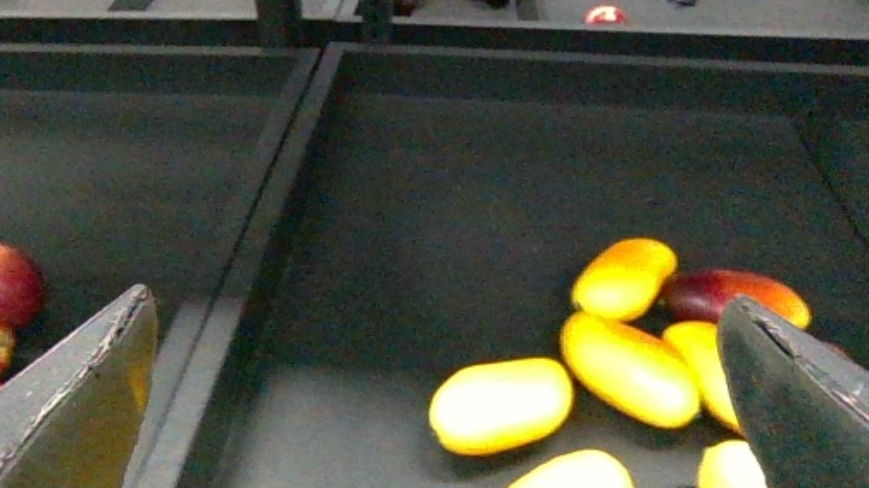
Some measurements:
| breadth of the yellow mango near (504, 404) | 62 mm |
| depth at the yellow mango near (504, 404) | 493 mm |
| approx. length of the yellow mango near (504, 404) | 107 mm |
